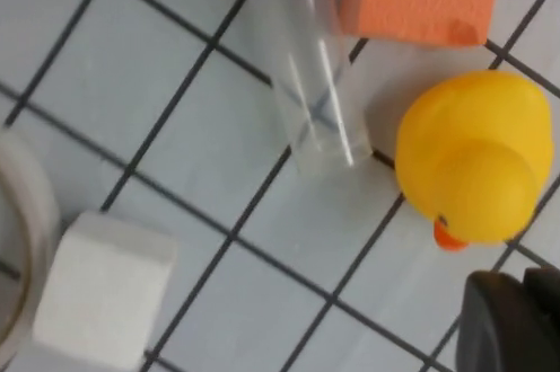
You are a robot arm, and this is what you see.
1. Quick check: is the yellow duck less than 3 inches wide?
yes
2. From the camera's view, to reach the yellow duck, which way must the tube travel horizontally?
right
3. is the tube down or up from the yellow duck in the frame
up
